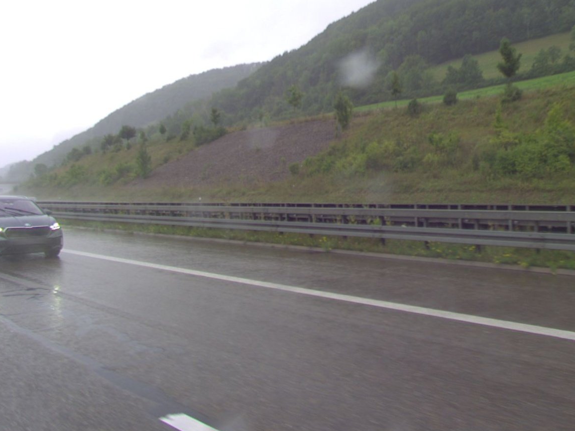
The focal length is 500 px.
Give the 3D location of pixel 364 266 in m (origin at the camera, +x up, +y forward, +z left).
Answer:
(-1.30, 12.93, -2.03)

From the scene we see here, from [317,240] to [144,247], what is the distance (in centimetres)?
976

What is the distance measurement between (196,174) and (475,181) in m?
48.8

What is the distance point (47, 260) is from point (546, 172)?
30.2m

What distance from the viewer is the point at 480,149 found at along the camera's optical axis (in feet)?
120

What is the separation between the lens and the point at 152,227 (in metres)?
22.5

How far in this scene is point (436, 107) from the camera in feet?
177

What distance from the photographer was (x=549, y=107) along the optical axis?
4166 cm

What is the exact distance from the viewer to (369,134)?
56883 mm

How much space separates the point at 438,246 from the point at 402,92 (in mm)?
53816

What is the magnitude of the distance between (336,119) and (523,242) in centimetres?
5439

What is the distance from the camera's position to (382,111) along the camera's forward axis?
65567 mm

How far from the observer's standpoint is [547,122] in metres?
39.8

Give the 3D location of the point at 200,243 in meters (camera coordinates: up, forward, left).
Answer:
(-0.98, 18.33, 3.09)

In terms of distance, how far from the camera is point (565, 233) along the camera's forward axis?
11029mm

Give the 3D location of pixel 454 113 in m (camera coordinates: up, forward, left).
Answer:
(10.43, 50.57, -17.57)

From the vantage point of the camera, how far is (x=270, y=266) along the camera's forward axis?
15467 millimetres

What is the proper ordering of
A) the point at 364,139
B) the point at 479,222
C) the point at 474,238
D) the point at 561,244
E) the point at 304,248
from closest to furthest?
the point at 561,244 < the point at 474,238 < the point at 479,222 < the point at 304,248 < the point at 364,139

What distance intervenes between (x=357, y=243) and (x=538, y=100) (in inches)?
1591

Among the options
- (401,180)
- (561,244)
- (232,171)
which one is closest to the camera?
(561,244)

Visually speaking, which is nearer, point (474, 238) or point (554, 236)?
point (554, 236)

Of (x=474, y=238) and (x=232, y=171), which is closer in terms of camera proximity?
(x=474, y=238)

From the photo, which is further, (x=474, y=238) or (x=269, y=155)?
(x=269, y=155)
